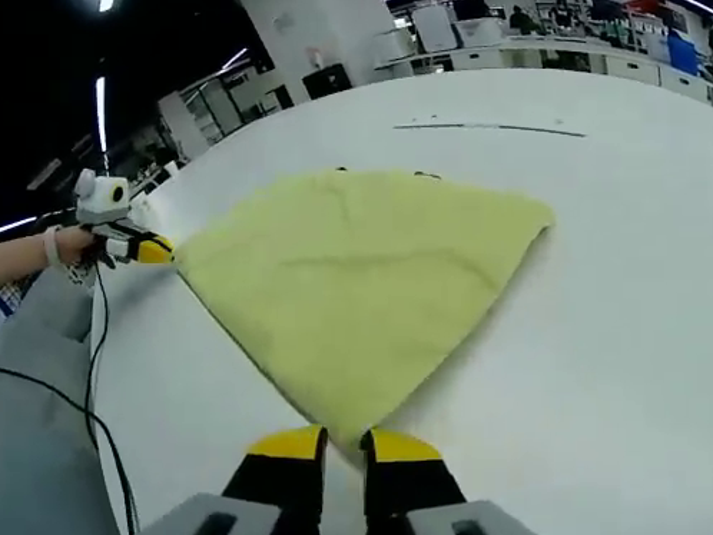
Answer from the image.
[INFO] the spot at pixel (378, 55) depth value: 218.2 cm
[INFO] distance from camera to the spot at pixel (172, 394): 18.1 cm
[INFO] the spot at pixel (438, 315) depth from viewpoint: 14.4 cm
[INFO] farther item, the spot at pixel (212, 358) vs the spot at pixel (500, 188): The spot at pixel (500, 188)
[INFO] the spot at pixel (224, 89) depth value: 499.8 cm
